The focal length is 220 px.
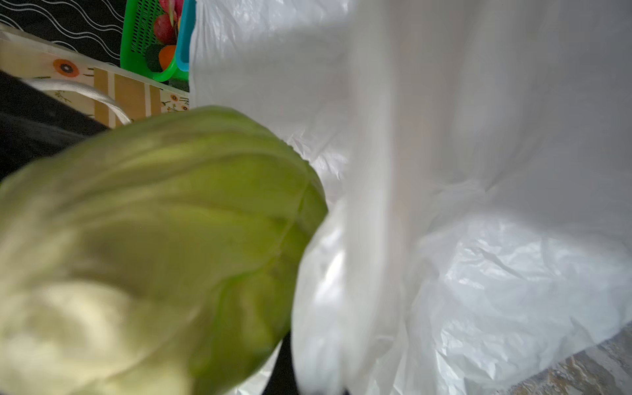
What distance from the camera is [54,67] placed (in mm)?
325

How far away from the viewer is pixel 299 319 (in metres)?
0.076

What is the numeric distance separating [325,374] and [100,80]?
0.509m

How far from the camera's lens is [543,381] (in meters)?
0.175

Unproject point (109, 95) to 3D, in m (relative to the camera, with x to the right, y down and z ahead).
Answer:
(-0.331, -0.153, 0.374)

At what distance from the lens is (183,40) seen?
36.5cm

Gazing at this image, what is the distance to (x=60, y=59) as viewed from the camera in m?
0.330

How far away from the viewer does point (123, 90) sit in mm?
389

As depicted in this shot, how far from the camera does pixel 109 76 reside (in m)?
0.375

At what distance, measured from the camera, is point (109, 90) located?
374mm

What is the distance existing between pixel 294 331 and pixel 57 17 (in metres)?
0.737

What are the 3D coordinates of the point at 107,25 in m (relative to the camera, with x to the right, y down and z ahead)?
(-0.460, -0.363, 0.514)

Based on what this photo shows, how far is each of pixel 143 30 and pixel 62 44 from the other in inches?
6.21

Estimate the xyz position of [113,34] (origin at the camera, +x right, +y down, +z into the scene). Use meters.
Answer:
(-0.456, -0.351, 0.525)

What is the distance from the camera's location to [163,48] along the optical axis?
479 millimetres
